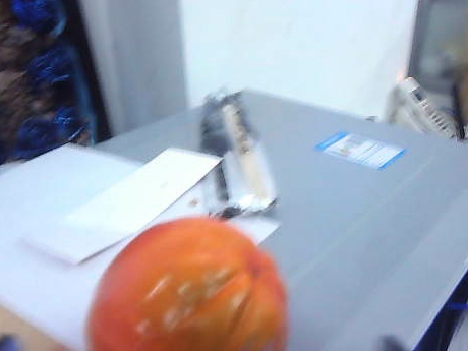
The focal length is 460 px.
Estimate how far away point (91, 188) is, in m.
0.343
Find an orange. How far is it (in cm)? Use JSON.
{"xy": [188, 309], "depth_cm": 14.5}
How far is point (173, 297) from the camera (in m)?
0.147
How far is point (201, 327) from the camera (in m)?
0.144
